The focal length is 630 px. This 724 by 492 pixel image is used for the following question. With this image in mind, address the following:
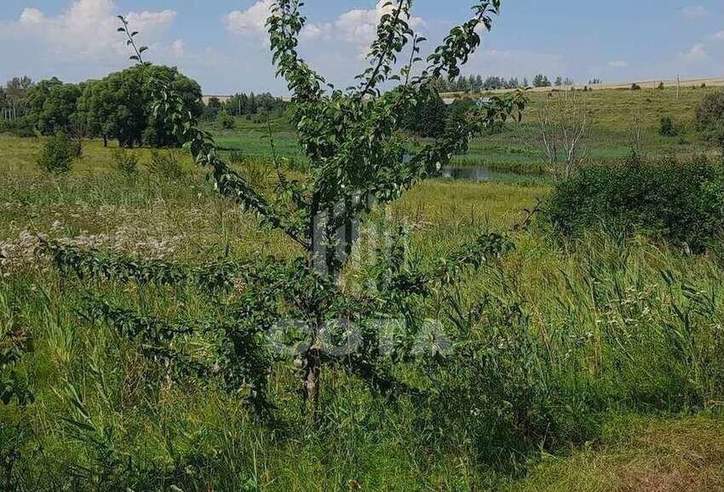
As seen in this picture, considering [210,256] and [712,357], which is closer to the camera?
[712,357]

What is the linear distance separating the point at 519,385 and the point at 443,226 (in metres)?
7.52

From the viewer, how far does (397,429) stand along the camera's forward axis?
10.2 ft

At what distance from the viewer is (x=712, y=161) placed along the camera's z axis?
13852mm

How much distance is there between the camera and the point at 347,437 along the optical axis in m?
3.05

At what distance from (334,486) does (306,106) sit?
1809 millimetres

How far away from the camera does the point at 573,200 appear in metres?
9.80

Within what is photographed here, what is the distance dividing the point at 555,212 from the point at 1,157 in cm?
3515

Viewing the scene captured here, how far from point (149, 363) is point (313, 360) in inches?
59.0

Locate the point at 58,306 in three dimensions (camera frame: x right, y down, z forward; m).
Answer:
(-2.54, 0.50, 5.23)

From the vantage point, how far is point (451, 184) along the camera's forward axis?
2923 cm

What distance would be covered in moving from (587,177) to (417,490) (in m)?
8.21

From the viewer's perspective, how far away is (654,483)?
284 centimetres

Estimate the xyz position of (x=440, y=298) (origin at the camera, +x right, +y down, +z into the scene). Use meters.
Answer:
(0.59, 0.39, 4.69)

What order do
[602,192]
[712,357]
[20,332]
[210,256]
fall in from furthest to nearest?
[602,192]
[210,256]
[712,357]
[20,332]

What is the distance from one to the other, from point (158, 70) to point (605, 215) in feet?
24.8

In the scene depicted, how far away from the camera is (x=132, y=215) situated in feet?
29.8

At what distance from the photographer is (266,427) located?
10.5 feet

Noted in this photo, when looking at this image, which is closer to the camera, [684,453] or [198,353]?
[684,453]

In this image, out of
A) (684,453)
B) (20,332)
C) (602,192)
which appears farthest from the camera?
(602,192)

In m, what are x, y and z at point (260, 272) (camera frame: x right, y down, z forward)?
(-0.51, 0.13, 3.15)

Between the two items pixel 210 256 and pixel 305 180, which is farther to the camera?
pixel 210 256

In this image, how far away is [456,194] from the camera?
2298 centimetres
